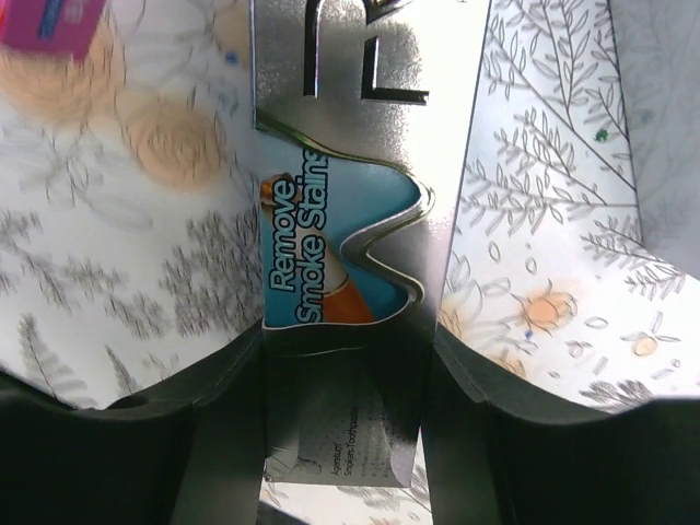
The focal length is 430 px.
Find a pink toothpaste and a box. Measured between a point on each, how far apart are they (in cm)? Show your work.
Pink toothpaste: pixel (35, 26), depth ≈ 9.8 cm
Box: pixel (361, 90), depth ≈ 9.0 cm
Offset in the image plane ≈ 7.7 cm
Depth offset = 9.8 − 9.0 = 0.8 cm
Straight-line distance = √(offset in the image plane² + depth offset²) = √(7.7² + 0.8²) = 7.7 cm
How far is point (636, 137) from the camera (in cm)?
13.2
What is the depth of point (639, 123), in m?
0.13
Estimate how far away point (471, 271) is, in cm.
15.5
